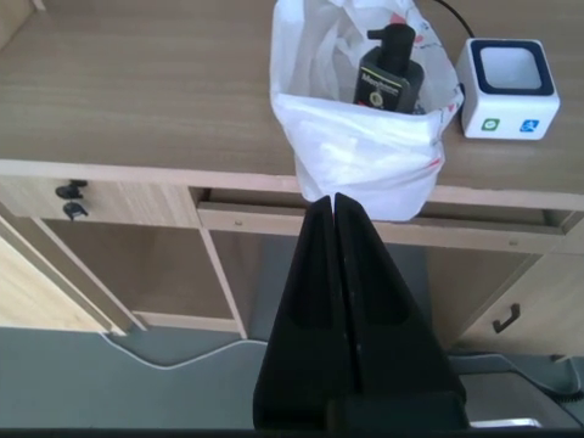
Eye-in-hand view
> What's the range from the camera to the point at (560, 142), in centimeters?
Approximately 47.3 centimeters.
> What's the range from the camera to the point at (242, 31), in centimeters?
Approximately 59.3 centimeters.
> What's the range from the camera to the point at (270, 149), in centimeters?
Approximately 45.6 centimeters.
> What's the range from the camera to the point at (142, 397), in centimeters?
Approximately 94.5 centimeters.
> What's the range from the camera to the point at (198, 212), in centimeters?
Approximately 52.5 centimeters.
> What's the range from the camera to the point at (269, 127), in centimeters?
Approximately 47.7 centimeters.
